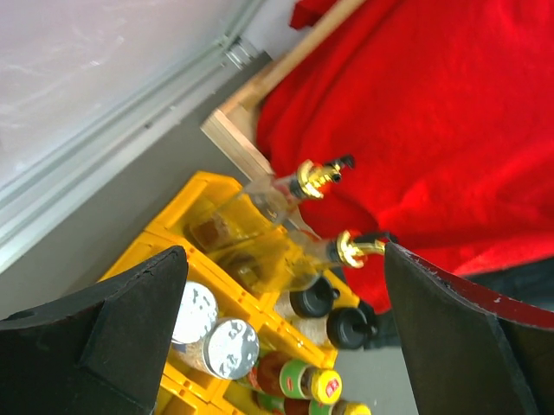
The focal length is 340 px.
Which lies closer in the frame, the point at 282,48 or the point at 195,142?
the point at 195,142

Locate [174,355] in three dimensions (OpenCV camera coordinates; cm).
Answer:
(-12.8, 17.7, 40.1)

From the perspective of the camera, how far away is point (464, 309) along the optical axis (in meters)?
0.081

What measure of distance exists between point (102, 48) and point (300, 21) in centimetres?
33.0

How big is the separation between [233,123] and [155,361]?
1.653ft

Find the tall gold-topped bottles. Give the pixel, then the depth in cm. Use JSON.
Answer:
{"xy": [351, 248], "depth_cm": 30.2}

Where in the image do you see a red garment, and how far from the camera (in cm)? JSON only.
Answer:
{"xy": [450, 104], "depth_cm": 33.9}

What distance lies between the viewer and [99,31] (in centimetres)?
32.5

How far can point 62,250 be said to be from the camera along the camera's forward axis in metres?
0.406

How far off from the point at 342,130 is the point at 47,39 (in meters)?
0.319

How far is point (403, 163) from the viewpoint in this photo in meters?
0.372

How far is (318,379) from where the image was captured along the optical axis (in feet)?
1.106

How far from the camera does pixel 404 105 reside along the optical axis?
37.9 centimetres

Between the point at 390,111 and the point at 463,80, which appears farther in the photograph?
the point at 390,111

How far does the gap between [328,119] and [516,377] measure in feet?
1.359

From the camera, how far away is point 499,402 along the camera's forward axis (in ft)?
0.230

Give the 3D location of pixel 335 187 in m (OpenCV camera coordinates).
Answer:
(0.067, -0.026, 0.422)

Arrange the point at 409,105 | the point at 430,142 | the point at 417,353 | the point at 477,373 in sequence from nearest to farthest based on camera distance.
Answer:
the point at 477,373 → the point at 417,353 → the point at 430,142 → the point at 409,105

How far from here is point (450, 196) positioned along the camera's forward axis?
0.322 m
